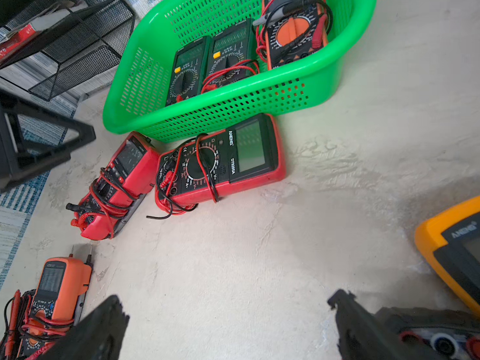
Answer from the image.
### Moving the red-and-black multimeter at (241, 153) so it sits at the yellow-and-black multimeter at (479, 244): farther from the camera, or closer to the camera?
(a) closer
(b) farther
a

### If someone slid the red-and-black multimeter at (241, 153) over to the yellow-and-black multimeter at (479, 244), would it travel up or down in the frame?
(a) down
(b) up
a

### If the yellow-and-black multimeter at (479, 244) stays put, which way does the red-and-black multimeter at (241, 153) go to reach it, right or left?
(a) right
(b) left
a

